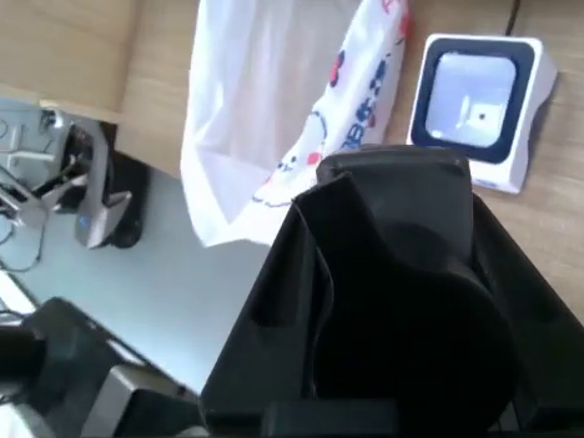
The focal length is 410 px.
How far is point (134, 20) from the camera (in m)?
0.71
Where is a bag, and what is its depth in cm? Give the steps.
Pixel: (268, 49)
Endpoints: (186, 122), (386, 122)
Apparent size = 386 − 186 = 200 px
True size ≈ 20.5 cm
Distance = focal length × true size ÷ apparent size = 410 × 20.5 ÷ 200 = 42.0 cm
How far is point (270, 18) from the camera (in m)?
0.43
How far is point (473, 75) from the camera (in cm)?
31.7
